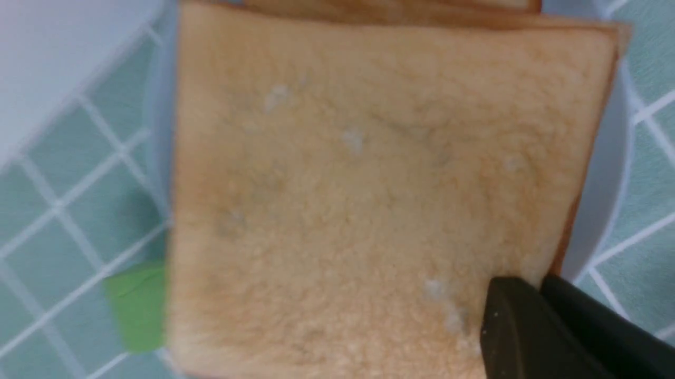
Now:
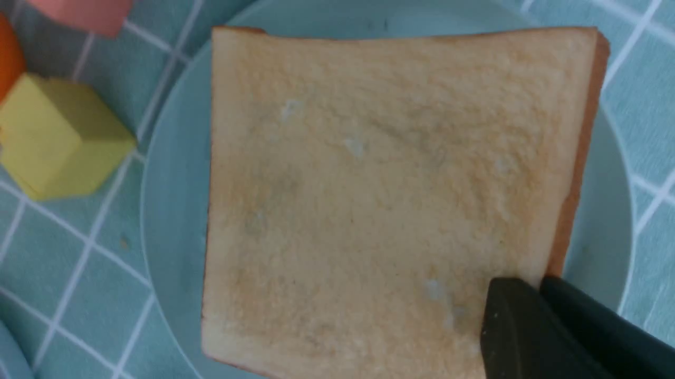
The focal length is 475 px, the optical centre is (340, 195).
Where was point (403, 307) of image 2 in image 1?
moved
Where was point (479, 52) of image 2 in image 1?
moved
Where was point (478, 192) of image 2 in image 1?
moved
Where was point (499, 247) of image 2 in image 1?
moved
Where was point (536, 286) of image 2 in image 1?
on the gripper
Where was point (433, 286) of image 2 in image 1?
moved
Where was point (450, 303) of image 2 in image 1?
moved
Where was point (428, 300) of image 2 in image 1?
moved
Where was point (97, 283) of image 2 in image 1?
out of view
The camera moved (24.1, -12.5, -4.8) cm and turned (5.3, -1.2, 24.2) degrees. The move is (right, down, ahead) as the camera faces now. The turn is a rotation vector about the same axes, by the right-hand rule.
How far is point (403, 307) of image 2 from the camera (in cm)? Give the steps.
Same point in image 1: it moved, so can't triangulate
Depth: about 11.6 cm
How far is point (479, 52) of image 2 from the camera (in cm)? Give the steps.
Same point in image 1: it moved, so can't triangulate
Depth: about 10.4 cm
